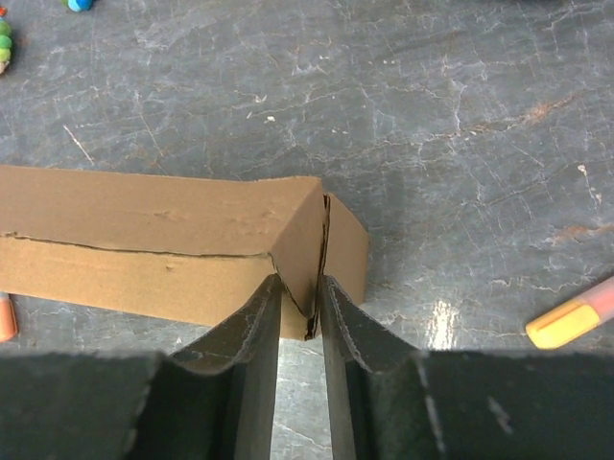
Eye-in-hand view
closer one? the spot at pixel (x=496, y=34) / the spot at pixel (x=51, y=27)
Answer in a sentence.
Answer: Comparing how far the spot at pixel (x=496, y=34) and the spot at pixel (x=51, y=27) are from the camera, the nearer is the spot at pixel (x=496, y=34).
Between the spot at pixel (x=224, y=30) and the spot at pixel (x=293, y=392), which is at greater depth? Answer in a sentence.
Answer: Of the spot at pixel (x=224, y=30) and the spot at pixel (x=293, y=392), the more remote from the camera is the spot at pixel (x=224, y=30).
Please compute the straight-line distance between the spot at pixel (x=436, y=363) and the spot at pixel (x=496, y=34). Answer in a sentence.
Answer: The actual distance between the spot at pixel (x=436, y=363) and the spot at pixel (x=496, y=34) is close to 367 mm.
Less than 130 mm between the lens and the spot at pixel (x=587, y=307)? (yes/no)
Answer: no
